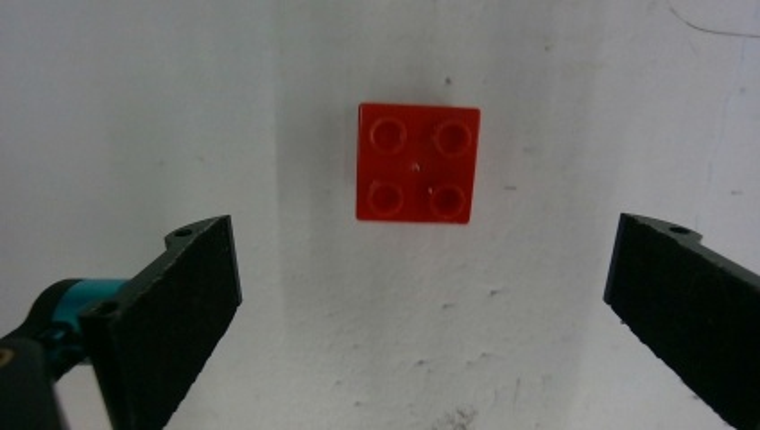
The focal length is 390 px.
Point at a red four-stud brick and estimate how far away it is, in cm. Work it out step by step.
Location: (414, 163)
Edges: (357, 161), (475, 166)
Size in the image = √((475 − 357)² + (166 − 161)²) = 118 px
True size ≈ 3.0 cm
Depth = focal length × true size ÷ size in the image = 390 × 3.0 ÷ 118 = 9.9 cm
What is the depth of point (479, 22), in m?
0.13
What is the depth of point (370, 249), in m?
0.15
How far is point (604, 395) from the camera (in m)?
0.17
